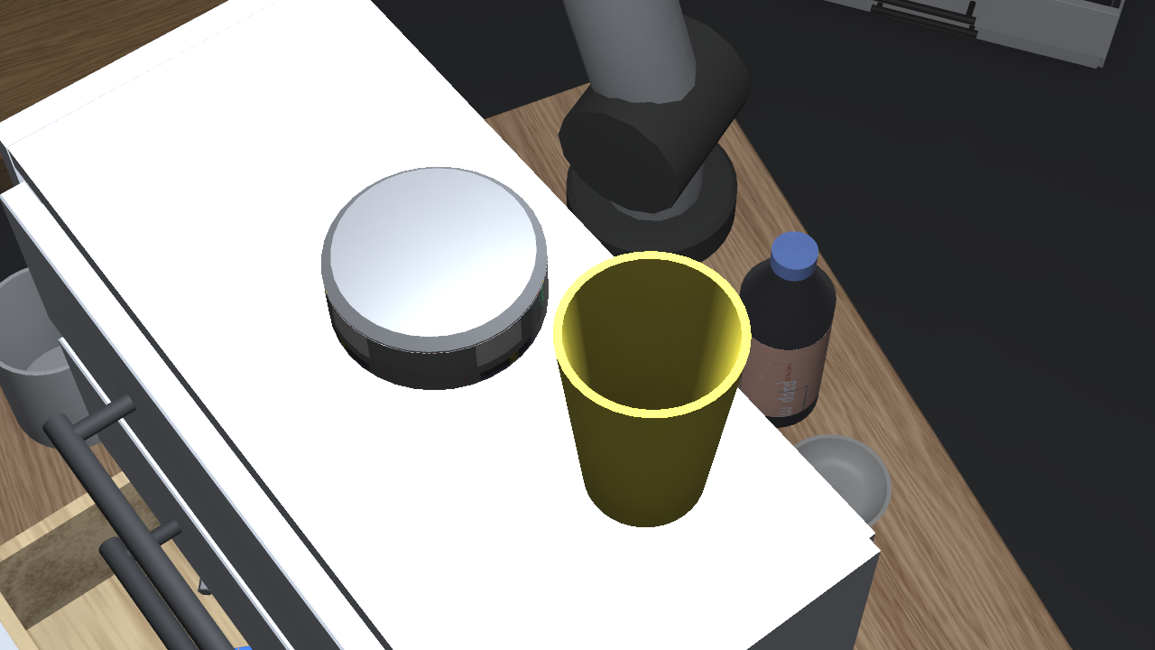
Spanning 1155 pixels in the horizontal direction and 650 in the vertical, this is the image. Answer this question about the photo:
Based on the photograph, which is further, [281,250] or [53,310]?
[53,310]

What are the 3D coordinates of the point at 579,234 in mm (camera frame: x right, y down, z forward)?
(1, -36, 783)

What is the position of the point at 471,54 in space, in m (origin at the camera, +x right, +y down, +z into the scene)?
(-0.150, -0.383, 2.794)

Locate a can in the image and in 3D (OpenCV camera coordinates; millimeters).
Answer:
[436,277], at (-52, -18, 729)

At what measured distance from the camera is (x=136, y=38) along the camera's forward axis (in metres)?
2.205

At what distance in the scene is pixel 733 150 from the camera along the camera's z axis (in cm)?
151.9

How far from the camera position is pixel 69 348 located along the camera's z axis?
0.902 metres

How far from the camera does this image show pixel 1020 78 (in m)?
2.766

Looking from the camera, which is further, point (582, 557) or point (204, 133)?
point (204, 133)

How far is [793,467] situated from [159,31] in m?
1.629

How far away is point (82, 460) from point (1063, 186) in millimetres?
2072

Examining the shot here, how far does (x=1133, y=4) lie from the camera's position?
2841mm

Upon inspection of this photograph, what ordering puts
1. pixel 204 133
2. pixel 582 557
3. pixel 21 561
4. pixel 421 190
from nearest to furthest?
pixel 582 557, pixel 421 190, pixel 204 133, pixel 21 561

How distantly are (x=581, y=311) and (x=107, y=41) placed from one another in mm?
1656

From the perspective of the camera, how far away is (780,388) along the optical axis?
1.340m

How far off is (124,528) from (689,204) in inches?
29.00

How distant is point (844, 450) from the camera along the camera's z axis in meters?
1.362

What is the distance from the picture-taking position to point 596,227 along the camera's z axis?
1.436m
